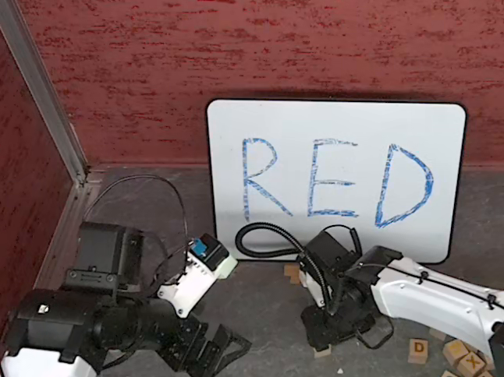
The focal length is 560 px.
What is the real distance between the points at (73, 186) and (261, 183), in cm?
55.4
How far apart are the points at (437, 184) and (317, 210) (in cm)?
20.7
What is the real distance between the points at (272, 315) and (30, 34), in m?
0.667
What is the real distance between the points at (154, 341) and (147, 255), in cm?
9.4
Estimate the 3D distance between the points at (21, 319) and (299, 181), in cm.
53.9
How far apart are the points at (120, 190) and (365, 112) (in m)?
0.590
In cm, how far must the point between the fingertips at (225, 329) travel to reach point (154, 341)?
13.2
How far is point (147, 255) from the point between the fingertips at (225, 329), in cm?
16.9
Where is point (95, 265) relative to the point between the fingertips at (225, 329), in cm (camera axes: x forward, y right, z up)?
-17.7, -9.5, 9.6
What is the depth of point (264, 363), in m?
0.947
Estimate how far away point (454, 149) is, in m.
0.922
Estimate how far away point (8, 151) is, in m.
1.005
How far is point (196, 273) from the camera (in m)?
0.641
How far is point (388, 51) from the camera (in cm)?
103.7
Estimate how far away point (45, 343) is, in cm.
47.3
